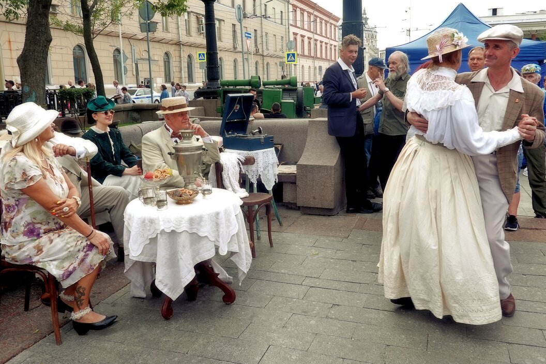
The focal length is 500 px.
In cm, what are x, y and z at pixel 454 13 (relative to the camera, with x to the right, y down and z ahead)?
(381, -352, 1055)

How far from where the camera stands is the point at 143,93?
1092 inches

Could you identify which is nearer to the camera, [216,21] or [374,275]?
[374,275]

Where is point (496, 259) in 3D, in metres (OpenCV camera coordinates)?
(1.46, 0.51, 3.28)

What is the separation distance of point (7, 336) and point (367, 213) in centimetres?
416

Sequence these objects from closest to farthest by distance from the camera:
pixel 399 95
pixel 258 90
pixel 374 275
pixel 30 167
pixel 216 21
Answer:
pixel 30 167 → pixel 374 275 → pixel 399 95 → pixel 258 90 → pixel 216 21

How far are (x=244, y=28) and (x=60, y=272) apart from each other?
4768cm

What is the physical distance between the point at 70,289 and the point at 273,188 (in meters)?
3.74

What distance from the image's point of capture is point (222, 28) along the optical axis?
145 ft

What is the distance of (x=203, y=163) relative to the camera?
454 cm

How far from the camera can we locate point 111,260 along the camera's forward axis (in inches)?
192

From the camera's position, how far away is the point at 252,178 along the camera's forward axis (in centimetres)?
571

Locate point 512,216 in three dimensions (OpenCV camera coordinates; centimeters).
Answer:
(254, 37, 533)

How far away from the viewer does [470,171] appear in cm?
321

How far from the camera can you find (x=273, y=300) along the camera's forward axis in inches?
150

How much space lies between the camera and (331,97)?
5.79 meters

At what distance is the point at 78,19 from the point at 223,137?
24866 mm

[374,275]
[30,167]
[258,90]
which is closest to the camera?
[30,167]

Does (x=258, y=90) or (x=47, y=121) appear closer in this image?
(x=47, y=121)

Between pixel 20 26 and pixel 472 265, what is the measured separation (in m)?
26.9

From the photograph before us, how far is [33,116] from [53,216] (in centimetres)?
64

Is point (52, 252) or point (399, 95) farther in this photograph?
point (399, 95)

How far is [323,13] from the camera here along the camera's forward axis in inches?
2879
